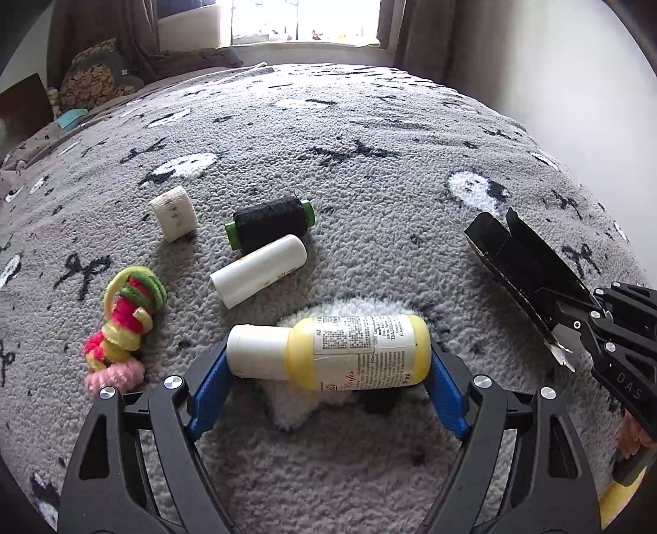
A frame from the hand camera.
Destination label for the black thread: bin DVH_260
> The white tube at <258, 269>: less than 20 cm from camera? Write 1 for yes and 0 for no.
1
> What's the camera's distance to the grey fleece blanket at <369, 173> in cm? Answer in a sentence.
I'd estimate 22.0 cm.
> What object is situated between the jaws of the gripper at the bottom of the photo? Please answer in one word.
Bottle
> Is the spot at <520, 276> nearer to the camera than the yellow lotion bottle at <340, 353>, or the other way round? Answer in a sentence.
The yellow lotion bottle at <340, 353> is closest.
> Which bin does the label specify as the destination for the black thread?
Bin DVH_260
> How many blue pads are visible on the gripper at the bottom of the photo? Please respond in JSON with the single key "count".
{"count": 2}
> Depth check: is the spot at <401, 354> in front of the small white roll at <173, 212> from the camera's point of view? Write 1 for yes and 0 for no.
1
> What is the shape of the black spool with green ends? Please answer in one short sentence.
The spool is cylindrical.
